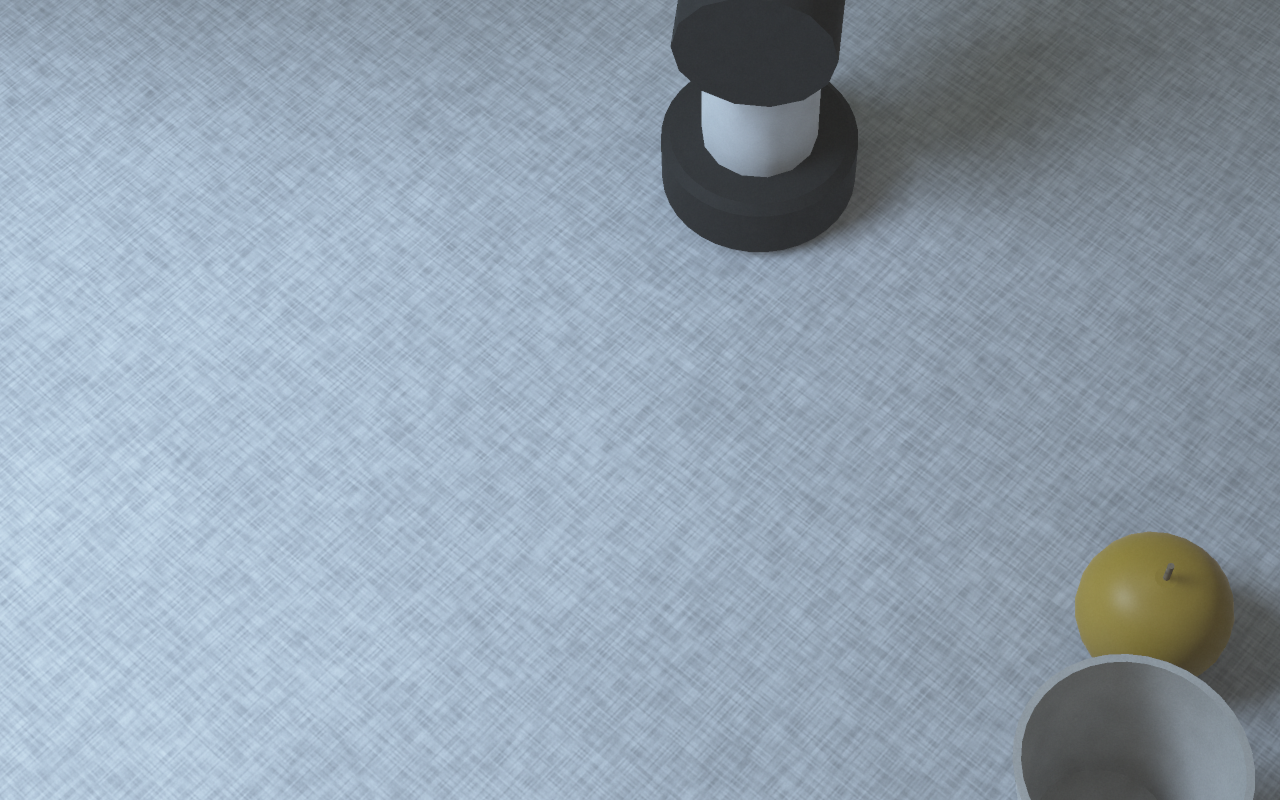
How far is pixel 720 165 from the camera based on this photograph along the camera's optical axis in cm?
96.9

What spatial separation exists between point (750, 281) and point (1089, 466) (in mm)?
168

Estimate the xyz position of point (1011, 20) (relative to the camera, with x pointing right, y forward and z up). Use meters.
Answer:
(0.175, 1.050, 0.179)

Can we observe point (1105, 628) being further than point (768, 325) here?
No

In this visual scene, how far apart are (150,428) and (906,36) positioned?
1.291 feet

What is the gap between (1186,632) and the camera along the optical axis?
2.738 feet

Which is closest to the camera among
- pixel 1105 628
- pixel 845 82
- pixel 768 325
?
pixel 1105 628

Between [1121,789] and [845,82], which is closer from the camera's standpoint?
[1121,789]

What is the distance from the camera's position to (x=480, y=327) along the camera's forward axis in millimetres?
971

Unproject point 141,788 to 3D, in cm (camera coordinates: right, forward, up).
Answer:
(-19.4, 86.7, -15.2)

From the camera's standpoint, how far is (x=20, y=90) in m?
1.046

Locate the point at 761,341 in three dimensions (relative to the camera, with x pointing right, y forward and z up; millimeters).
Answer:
(53, 963, 25)

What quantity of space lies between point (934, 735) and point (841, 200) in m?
0.247

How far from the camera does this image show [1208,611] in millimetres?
837

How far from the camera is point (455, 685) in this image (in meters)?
0.886

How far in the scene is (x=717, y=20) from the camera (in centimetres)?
86.3

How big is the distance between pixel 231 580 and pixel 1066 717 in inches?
13.40

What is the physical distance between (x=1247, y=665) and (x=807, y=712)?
0.175 metres

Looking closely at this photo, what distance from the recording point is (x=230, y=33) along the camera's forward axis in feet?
3.478

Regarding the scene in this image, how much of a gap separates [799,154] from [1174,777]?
0.308 m

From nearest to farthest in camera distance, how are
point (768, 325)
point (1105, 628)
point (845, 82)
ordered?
point (1105, 628)
point (768, 325)
point (845, 82)

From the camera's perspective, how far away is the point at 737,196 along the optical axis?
3.149ft
